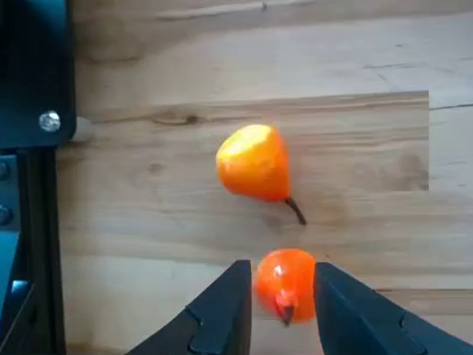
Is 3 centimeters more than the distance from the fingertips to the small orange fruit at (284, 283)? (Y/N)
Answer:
N
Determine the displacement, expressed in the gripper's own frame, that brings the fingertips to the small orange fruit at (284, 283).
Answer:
0.6 centimeters to the right, then 2.5 centimeters down, then 4.0 centimeters forward
